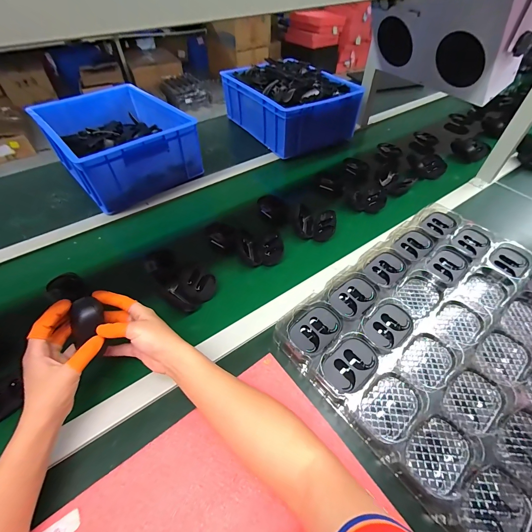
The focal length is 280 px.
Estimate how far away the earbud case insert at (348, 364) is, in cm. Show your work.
Endpoints: (330, 385), (370, 345)
True span ~ 8.5 cm
Span in pixels = sqrt((370 - 330)**2 + (385 - 345)**2) = 57 px
Distance from the camera = focal length * true span / span in pixels = 280 * 8.5 / 57 = 41.8 cm
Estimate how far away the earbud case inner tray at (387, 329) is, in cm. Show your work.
Endpoints: (403, 309), (372, 343)
True span ~ 7.6 cm
Span in pixels = sqrt((403 - 372)**2 + (343 - 309)**2) = 46 px
Distance from the camera = focal length * true span / span in pixels = 280 * 7.6 / 46 = 46.3 cm
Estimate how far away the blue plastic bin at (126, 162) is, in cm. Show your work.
Endpoints: (69, 173), (195, 118)
True span ~ 38.6 cm
Span in pixels = sqrt((195 - 69)**2 + (173 - 118)**2) = 137 px
Distance from the camera = focal length * true span / span in pixels = 280 * 38.6 / 137 = 78.9 cm
